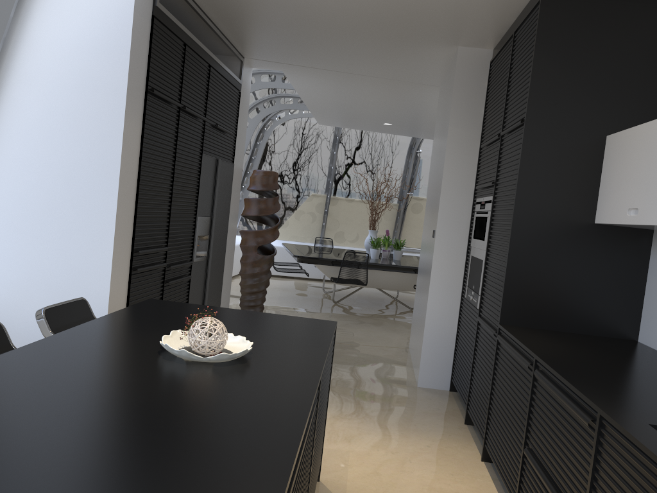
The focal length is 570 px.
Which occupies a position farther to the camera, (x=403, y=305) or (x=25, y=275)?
(x=403, y=305)

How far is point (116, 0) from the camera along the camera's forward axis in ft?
11.2

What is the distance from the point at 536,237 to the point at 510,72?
4.20 feet

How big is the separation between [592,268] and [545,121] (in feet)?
3.01

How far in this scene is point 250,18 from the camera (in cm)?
460

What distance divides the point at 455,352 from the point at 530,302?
1.52 m

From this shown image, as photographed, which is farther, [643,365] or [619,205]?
[619,205]

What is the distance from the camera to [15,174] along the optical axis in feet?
11.6

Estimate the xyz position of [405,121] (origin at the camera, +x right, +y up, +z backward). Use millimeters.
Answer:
(1175, 1896, -8647)

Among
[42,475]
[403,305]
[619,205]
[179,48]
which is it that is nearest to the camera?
[42,475]

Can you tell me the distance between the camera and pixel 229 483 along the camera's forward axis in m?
1.14

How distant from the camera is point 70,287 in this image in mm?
3541

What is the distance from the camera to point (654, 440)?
5.49 ft

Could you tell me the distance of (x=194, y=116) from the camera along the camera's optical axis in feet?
15.3

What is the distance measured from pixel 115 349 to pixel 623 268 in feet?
9.36

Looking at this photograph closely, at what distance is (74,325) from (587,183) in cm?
291

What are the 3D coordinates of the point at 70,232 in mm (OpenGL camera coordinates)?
(-1595, 89, -3524)

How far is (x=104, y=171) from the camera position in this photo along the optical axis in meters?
3.48

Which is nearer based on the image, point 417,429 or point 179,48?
point 417,429

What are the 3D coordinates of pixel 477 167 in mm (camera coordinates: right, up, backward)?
(1249, 658, -4764)

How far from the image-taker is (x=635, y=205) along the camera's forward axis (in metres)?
2.87

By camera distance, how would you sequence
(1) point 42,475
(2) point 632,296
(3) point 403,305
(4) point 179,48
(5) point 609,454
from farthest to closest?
(3) point 403,305 > (4) point 179,48 > (2) point 632,296 > (5) point 609,454 > (1) point 42,475

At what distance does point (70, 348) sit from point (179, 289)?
282cm
